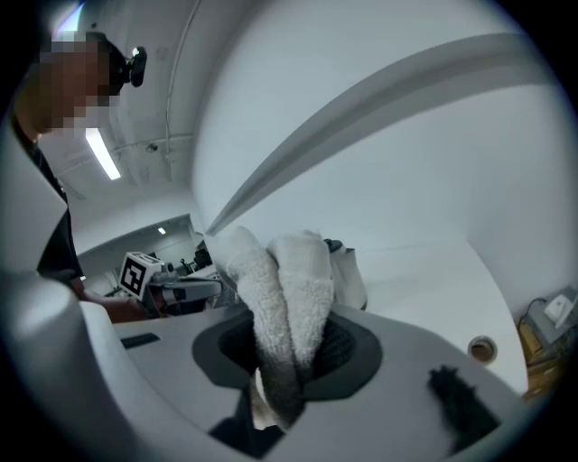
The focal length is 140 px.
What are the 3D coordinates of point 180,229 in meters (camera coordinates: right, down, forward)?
(-4.361, 0.009, 4.646)

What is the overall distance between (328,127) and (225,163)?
3.347ft

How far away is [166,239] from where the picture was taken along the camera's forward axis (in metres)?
4.286

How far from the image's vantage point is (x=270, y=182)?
1.029 metres

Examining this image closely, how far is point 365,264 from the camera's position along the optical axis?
0.554m

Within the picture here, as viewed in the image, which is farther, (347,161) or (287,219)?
(287,219)

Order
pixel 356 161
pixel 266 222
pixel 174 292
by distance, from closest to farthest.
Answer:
1. pixel 174 292
2. pixel 356 161
3. pixel 266 222

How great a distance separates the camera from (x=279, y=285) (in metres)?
0.078

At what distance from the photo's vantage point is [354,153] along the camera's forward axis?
54.5 cm

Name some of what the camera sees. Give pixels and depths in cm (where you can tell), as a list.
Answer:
- cloth [284,290]
- kettle [351,276]: 31.5 cm

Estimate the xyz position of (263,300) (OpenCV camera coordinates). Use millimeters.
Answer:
(-15, 41, 72)

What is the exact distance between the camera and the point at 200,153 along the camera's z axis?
1696mm

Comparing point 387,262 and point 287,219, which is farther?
point 287,219

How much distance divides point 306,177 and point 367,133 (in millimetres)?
400

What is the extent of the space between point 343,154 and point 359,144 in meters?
0.091

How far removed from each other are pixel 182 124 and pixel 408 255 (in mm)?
2975

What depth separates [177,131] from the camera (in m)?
1.560

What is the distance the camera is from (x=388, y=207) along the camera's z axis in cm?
52.4
